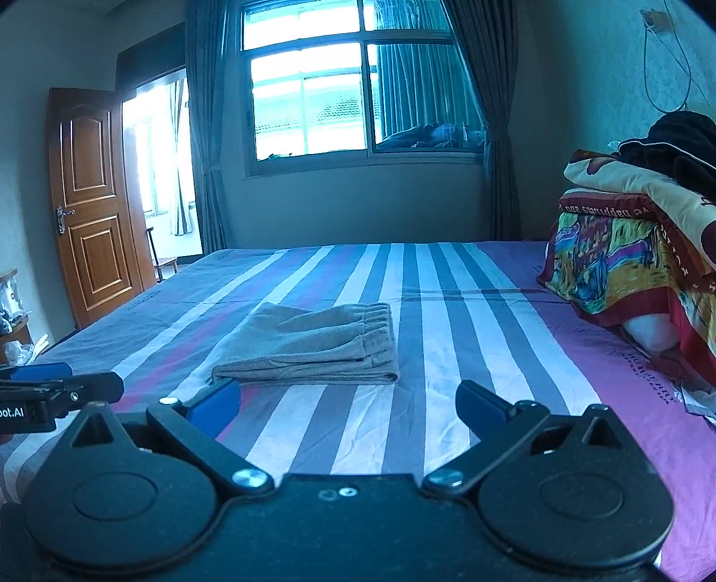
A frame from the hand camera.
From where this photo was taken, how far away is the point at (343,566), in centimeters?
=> Approx. 3.7 cm
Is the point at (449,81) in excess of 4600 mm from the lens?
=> No
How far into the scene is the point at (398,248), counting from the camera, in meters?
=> Approx. 1.260 m
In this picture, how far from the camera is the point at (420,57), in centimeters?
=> Approx. 189.9 cm
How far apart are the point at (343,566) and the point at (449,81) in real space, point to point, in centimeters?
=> Approx. 258.4 cm
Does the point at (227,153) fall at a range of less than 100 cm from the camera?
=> No
